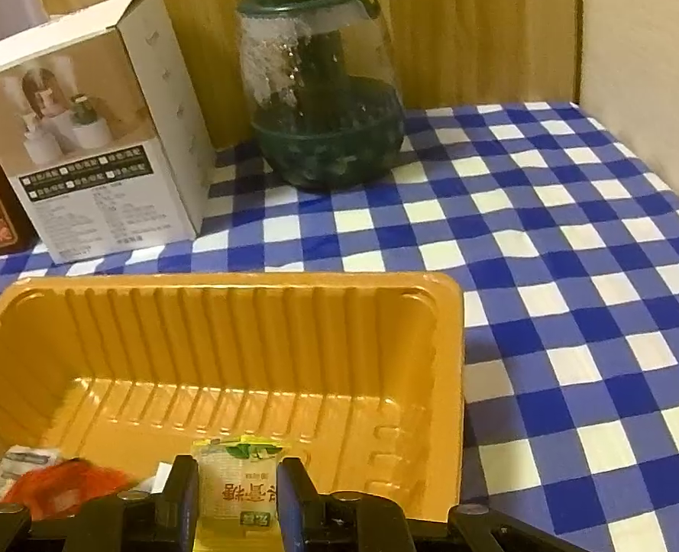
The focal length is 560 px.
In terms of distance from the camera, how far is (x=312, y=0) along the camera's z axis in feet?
1.26

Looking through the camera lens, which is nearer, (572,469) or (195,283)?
(572,469)

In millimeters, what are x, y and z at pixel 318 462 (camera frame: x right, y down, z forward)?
(-9, 94, 280)

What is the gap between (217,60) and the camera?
0.50 meters

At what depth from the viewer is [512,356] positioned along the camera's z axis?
32.1cm

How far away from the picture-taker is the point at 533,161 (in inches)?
18.99

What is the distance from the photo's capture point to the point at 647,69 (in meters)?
0.44

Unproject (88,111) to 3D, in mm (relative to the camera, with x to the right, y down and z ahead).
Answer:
(-173, -121, 368)

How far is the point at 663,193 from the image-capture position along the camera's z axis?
1.409ft

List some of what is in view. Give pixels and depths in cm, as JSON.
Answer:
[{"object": "orange plastic tray", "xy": [221, 324], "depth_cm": 30.4}, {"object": "yellow-green candy packet", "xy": [240, 485], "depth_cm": 12.8}]

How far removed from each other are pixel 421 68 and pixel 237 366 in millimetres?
372

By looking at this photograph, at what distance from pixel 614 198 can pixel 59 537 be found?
462 mm

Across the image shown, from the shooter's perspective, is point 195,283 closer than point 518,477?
No

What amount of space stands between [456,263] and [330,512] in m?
0.31

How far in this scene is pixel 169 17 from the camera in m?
0.47

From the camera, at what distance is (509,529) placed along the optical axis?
81mm

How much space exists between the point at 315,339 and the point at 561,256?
0.20 m

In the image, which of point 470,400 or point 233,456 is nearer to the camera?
point 233,456
